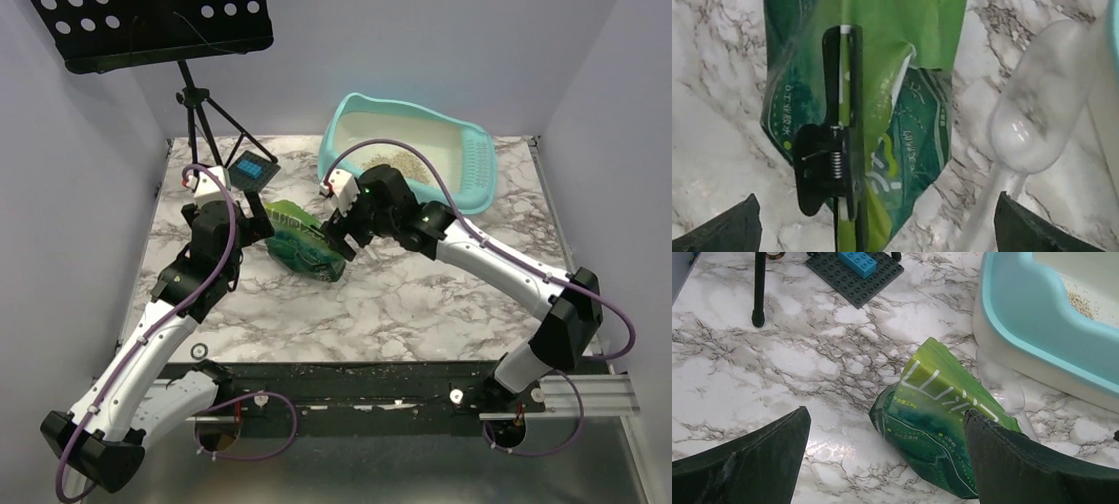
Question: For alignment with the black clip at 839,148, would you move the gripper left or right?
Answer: Left, judging by the image.

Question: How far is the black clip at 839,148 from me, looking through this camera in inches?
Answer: It's roughly 6.7 inches from the lens.

